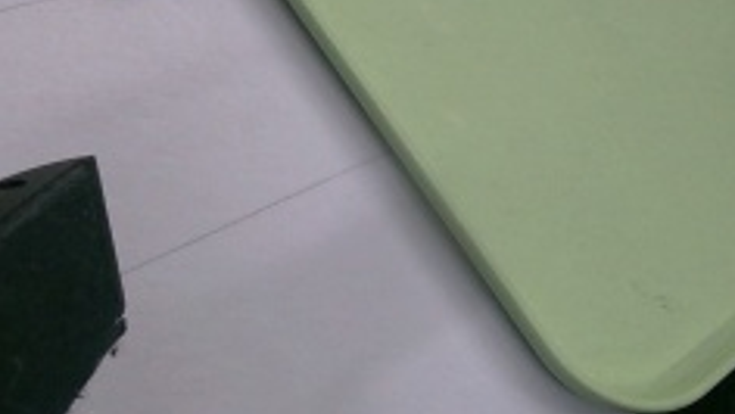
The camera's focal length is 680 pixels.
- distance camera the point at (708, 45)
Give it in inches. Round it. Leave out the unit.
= 11
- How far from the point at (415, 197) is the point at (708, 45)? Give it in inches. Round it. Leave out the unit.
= 6
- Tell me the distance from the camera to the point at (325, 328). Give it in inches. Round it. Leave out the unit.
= 7
